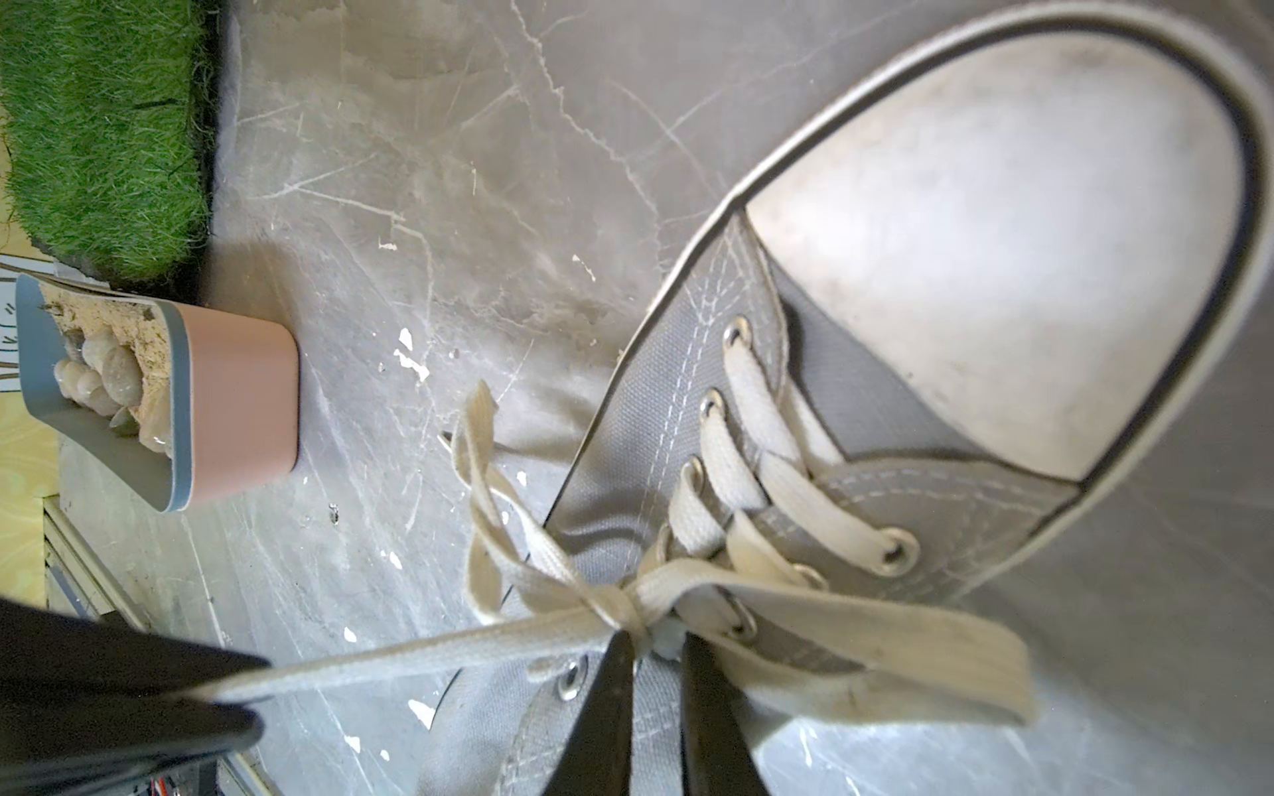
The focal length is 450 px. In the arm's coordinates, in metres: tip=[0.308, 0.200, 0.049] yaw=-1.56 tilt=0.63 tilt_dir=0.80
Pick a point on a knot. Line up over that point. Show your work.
Knot: pixel (621, 606)
Where the gripper would land: (653, 655)
Error right in the picture: about -0.004 m
Error up in the picture: about 0.013 m
Picture right, in the arm's axes = (cos(yaw), sin(yaw)) = (cos(-1.56), sin(-1.56)) = (0.011, -1.000)
Picture up, in the arm's axes = (-sin(yaw), cos(yaw)) = (1.000, 0.011)
Move = error right * picture right + error up * picture up = -0.004 * (0.011, -1.000) + 0.013 * (1.000, 0.011) = (0.013, 0.004) m
Target = tip + move = (0.308, 0.200) + (0.013, 0.004) = (0.321, 0.204) m
Distance to move = sqrt(0.013^2 + 0.004^2) = 0.014 m
Lined up before the move (within 0.02 m)? 0.014 < 0.02, so yes
